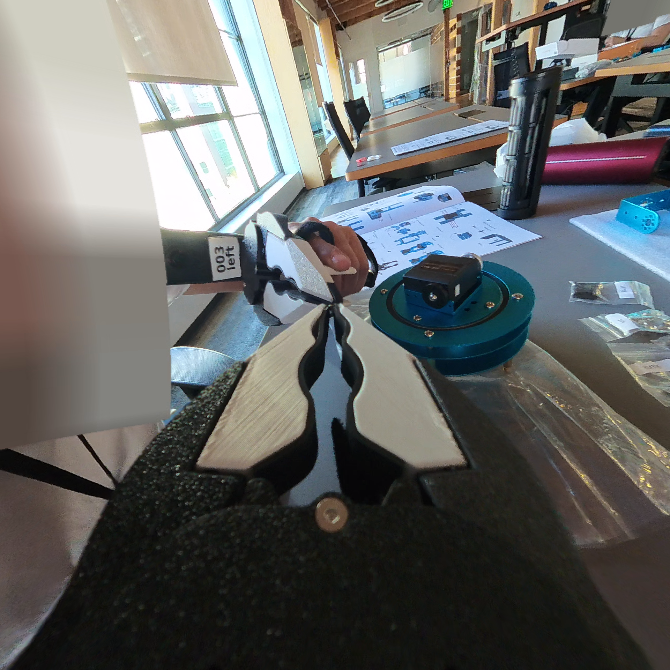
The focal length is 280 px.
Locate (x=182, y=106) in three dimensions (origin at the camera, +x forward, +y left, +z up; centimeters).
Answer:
(256.0, 139.1, 207.7)

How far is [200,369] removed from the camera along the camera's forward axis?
0.493m

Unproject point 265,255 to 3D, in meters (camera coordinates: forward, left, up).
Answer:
(0.223, 0.055, 0.063)

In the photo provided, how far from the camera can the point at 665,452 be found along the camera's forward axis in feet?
0.561

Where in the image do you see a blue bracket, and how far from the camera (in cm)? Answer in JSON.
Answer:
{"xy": [645, 217], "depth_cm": 33.3}

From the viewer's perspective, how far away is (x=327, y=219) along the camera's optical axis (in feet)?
2.230

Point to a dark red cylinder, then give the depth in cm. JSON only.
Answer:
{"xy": [609, 159], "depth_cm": 44.5}

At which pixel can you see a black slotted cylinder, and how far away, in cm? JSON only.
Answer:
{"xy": [522, 145], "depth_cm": 40.1}

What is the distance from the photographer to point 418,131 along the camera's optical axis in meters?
1.509

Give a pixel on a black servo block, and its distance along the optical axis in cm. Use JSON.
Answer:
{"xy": [440, 282], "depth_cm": 19.3}

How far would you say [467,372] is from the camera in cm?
19.6

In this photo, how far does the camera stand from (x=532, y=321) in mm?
281

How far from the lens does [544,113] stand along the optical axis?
372 mm

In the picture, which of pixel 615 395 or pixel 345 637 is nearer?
pixel 345 637

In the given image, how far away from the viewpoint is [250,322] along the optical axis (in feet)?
6.365

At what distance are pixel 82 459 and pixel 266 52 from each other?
5.293 metres

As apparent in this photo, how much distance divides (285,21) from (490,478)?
5737mm

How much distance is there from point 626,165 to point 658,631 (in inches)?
23.10

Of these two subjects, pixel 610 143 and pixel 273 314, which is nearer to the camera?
pixel 273 314

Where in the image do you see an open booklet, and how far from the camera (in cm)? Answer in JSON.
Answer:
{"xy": [435, 224], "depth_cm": 51.5}

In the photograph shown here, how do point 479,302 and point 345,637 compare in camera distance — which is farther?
point 479,302

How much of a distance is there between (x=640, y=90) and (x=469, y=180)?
5.673ft

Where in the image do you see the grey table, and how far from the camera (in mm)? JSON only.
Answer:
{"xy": [580, 261], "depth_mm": 334}
